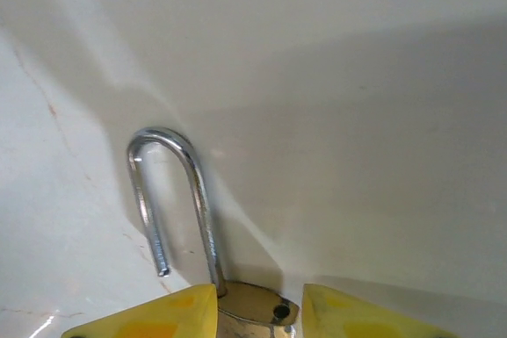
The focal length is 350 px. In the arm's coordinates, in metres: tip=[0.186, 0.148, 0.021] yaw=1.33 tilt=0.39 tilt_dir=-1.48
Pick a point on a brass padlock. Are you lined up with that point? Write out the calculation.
Brass padlock: at (255, 317)
Where the gripper would land: (273, 269)
Offset right in the image: about -0.002 m
Offset up in the image: about -0.009 m
Image right, in the arm's axes = (cos(yaw), sin(yaw)) = (cos(1.33), sin(1.33)) = (0.238, 0.971)
Image up, in the arm's axes = (-sin(yaw), cos(yaw)) = (-0.971, 0.238)
Move = offset right * image right + offset up * image up = -0.002 * (0.238, 0.971) + (-0.009) * (-0.971, 0.238) = (0.008, -0.004) m
Target = tip + move = (0.186, 0.148) + (0.008, -0.004) = (0.194, 0.144) m
Length of the move = sqrt(0.008^2 + (-0.004)^2) = 0.009 m
Lined up (within 0.02 m)? 0.009 < 0.02, so yes
